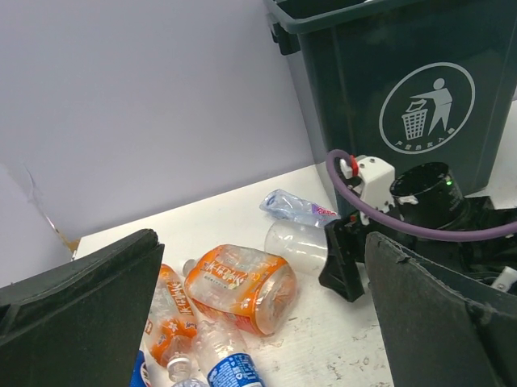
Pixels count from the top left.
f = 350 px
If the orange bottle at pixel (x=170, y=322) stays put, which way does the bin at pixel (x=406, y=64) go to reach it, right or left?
left
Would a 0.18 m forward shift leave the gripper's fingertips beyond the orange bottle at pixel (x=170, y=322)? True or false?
true
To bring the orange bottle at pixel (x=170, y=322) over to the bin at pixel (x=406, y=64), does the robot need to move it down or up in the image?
up
